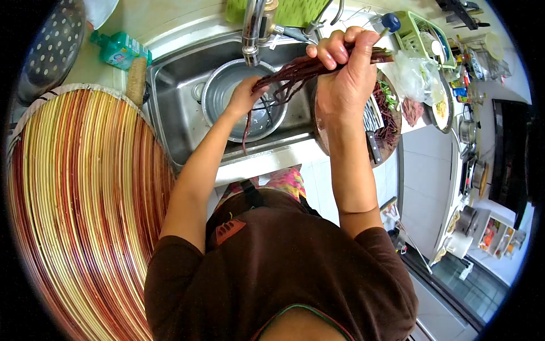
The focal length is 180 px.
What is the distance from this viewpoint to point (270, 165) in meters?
0.536

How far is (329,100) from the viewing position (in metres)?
0.203

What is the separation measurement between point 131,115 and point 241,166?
0.352 m

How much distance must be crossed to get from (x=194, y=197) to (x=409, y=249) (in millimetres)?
2111

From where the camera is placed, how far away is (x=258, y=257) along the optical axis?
0.802 feet

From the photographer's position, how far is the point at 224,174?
52.1cm

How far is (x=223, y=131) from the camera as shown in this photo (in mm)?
394

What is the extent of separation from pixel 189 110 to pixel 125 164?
436 millimetres

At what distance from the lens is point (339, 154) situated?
0.253m

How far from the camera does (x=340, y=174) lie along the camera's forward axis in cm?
28.1

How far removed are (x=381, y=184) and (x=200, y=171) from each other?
1.806 m

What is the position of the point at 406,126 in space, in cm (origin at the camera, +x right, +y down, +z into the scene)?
(58.7, -15.5, 59.2)

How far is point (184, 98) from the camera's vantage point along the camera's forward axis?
0.634 m

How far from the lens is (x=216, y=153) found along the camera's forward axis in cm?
37.3

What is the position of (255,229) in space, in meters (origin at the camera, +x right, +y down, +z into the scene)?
(-0.033, 0.125, 0.304)

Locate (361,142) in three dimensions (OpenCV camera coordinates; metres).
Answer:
(0.126, -0.026, 0.225)
